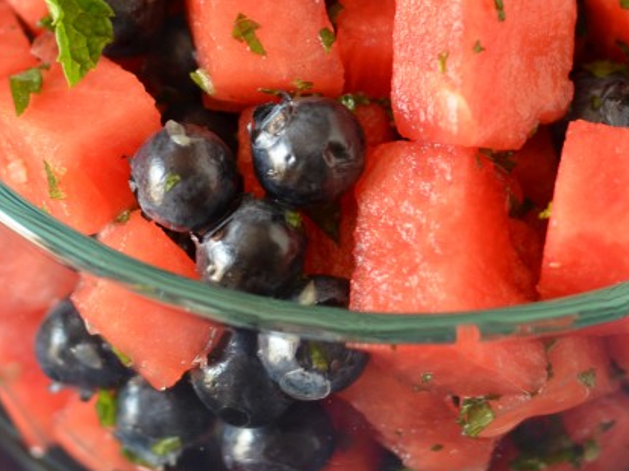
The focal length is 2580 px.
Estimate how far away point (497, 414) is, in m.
0.349
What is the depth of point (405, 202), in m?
0.348
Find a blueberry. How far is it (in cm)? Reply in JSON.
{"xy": [281, 449], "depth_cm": 35.6}
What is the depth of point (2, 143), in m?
0.361
